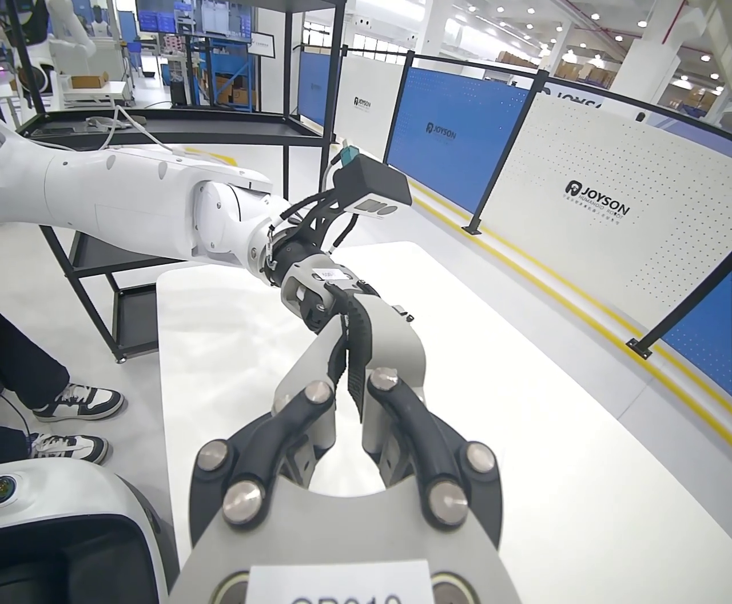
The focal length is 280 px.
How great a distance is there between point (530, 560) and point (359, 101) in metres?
3.56

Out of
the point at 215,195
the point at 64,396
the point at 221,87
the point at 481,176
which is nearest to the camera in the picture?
the point at 215,195

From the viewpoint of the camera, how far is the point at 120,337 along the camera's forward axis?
895 millimetres

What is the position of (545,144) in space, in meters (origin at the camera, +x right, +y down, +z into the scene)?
(1.218, -0.966, 1.580)

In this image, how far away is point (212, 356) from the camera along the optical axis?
0.38 metres

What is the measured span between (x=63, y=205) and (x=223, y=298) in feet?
0.74

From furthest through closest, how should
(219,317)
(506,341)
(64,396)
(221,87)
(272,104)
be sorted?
1. (272,104)
2. (221,87)
3. (64,396)
4. (506,341)
5. (219,317)

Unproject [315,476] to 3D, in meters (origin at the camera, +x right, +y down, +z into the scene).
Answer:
(-0.034, 0.184, 0.293)

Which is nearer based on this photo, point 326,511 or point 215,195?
point 326,511

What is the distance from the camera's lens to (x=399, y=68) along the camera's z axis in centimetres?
233.3

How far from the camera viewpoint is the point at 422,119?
2.25 m

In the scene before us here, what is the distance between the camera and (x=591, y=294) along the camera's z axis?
1612 millimetres

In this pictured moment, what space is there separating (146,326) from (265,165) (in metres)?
1.99

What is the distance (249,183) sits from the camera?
0.996 feet

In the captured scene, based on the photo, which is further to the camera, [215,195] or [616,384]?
[616,384]

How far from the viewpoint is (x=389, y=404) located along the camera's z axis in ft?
0.27

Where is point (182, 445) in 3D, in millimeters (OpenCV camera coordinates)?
(-175, 151, 293)

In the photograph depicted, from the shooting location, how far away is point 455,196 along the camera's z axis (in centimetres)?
220.5

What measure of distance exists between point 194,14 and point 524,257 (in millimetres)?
3659

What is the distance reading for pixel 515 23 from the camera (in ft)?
9.92

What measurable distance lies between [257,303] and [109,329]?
840 mm

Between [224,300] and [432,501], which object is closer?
[432,501]

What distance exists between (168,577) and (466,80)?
8.907ft
